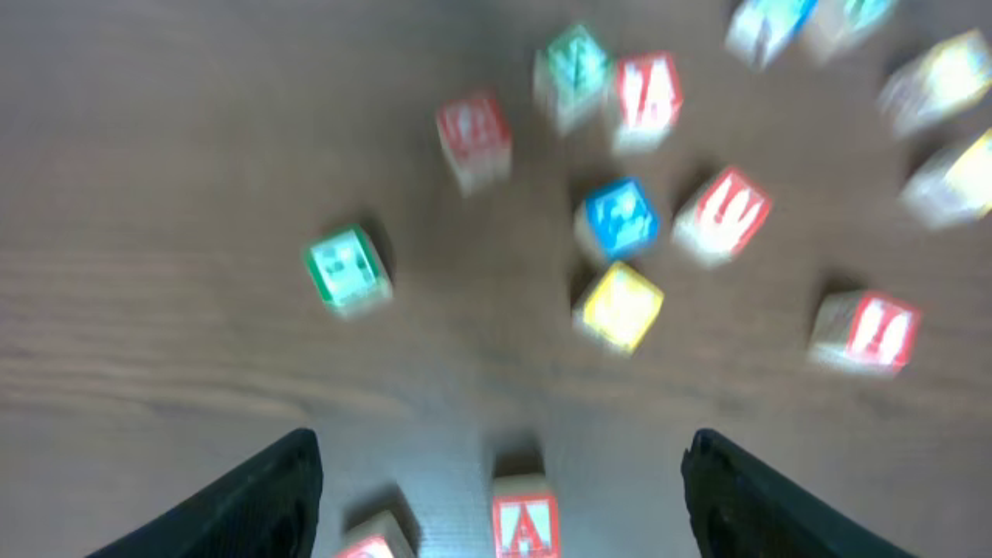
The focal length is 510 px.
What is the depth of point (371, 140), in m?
0.28
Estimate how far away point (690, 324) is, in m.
0.28
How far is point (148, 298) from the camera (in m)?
0.26
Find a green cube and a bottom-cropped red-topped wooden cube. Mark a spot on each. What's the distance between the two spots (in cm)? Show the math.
Green cube: at (346, 268), depth ≈ 24.1 cm
Bottom-cropped red-topped wooden cube: at (524, 504), depth ≈ 23.1 cm
Offset across the image ≈ 13.8 cm
Depth offset = 24.1 - 23.1 = 1.0 cm
Total distance = sqrt(offset across the image^2 + depth offset^2) = sqrt(13.8^2 + 1.0^2) = 13.8 cm
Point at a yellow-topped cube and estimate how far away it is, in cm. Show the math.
Position in the image: (617, 309)
Edge pixels: (590, 287), (648, 326)
Span in the image = sqrt((648 - 590)^2 + (326 - 287)^2) = 70 px
True span ≈ 3.4 cm
Depth = focal length * true span / span in the image = 510 * 3.4 / 70 = 24.8 cm
